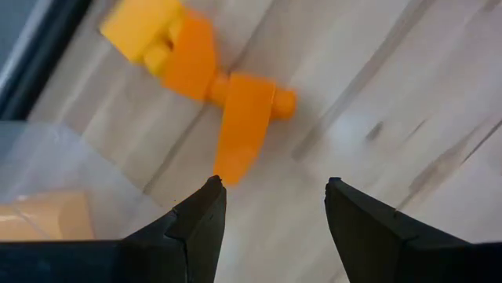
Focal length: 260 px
The length of the orange block @ (252, 90) is what? I need it in centimeters. Format: JSON
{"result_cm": 9.0}
Does the orange block @ (252, 90) have a width larger than 2 cm? Format: JSON
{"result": true}
For this image, determine the depth of the orange block @ (252, 90). I need it in centimeters. Format: JSON
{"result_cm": 20.5}
